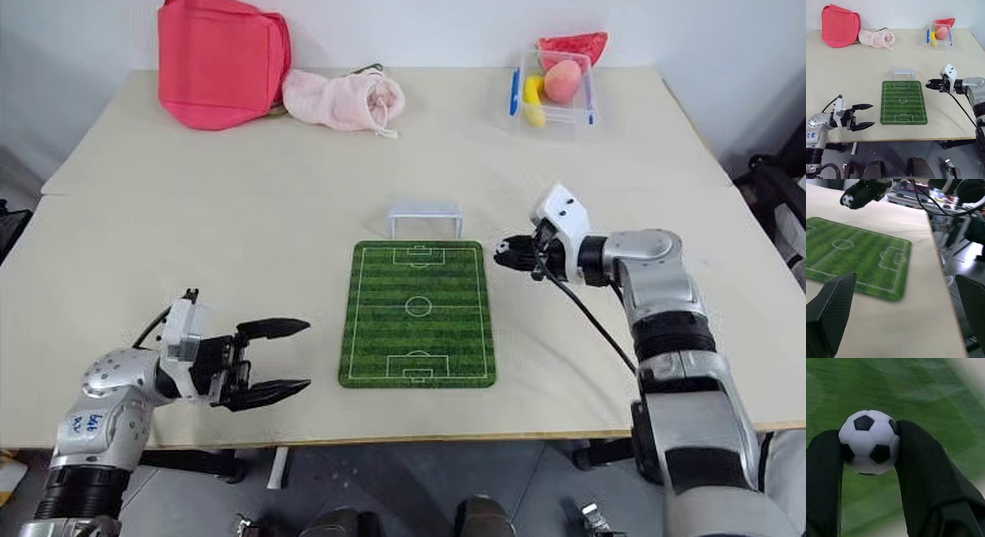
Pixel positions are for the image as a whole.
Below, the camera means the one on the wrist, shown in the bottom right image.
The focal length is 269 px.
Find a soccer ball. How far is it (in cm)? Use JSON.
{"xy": [870, 442], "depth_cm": 8.7}
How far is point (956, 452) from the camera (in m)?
0.16
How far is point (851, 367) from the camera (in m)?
0.19
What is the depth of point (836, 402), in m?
0.18
